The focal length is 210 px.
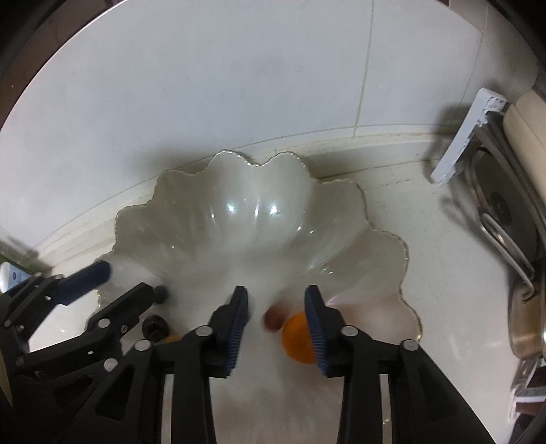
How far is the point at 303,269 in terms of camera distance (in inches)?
7.69

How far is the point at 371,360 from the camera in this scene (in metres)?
0.058

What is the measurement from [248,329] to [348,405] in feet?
0.493

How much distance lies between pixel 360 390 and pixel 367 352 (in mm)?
18

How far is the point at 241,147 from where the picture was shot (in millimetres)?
202

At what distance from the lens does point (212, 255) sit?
214 mm

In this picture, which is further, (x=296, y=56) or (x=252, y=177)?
(x=252, y=177)

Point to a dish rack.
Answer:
(504, 218)

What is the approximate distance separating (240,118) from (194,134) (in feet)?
0.151

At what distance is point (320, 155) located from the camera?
8.61 inches

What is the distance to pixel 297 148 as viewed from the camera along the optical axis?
0.214 m

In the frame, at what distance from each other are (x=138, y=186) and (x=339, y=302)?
9.59 inches

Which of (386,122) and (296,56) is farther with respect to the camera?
(386,122)

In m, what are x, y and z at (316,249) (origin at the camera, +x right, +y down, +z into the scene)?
(0.037, 0.014, 0.190)

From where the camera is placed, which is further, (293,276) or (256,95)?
(293,276)

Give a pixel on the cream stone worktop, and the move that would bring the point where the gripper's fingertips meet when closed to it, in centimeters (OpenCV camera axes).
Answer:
(443, 259), offset (20.2, -0.7, 6.6)

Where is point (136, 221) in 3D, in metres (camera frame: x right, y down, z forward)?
(-0.142, -0.014, 0.180)

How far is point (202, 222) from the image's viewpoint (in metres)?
0.211

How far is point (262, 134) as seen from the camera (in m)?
0.194
